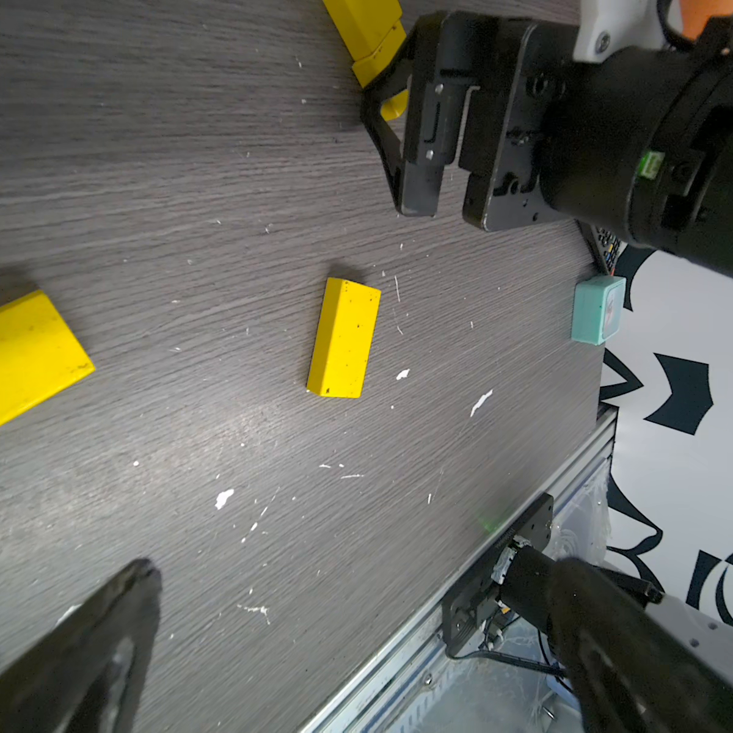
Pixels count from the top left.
To touch the small yellow block located at (351, 299), the robot must shift its gripper 0.2 centimetres to the right, 1.1 centimetres up and 15.2 centimetres forward.
To be level with the light blue block located at (600, 294), the gripper must still advance 34.4 centimetres.
